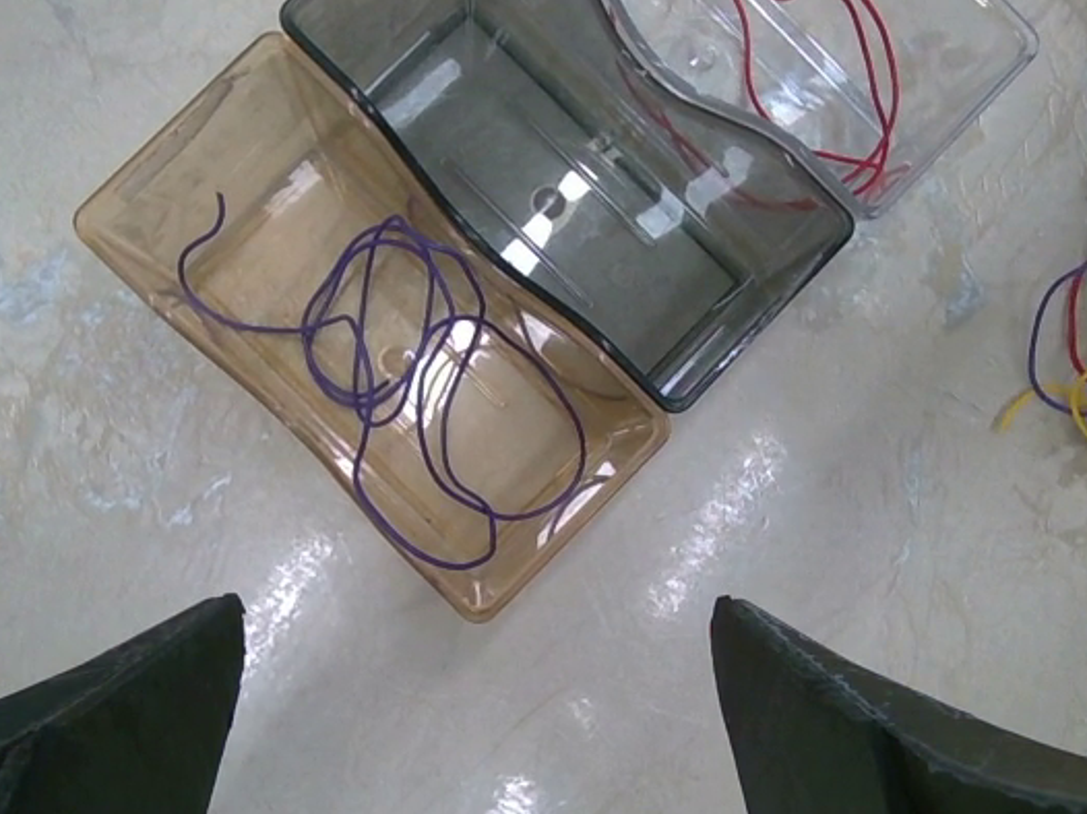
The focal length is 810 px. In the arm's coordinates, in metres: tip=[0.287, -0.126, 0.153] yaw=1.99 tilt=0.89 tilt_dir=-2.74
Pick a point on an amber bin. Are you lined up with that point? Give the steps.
Amber bin: pixel (273, 139)
Where the gripper would land if lowered vertically: (481, 580)
Gap right in the image: about -0.070 m
Gap up in the image: about 0.143 m
Image right, in the arm's axes = (cos(yaw), sin(yaw)) = (cos(1.99), sin(1.99)) = (-0.407, 0.913)
Image up, in the arm's axes = (-sin(yaw), cos(yaw)) = (-0.913, -0.407)
Move = gap right * image right + gap up * image up = -0.070 * (-0.407, 0.913) + 0.143 * (-0.913, -0.407) = (-0.102, -0.122) m
Goal = tip + move = (0.287, -0.126) + (-0.102, -0.122) = (0.185, -0.248) m
Length of the move = sqrt((-0.102)^2 + (-0.122)^2) = 0.159 m
Lined up (within 0.02 m)? 0.159 >= 0.02, so no
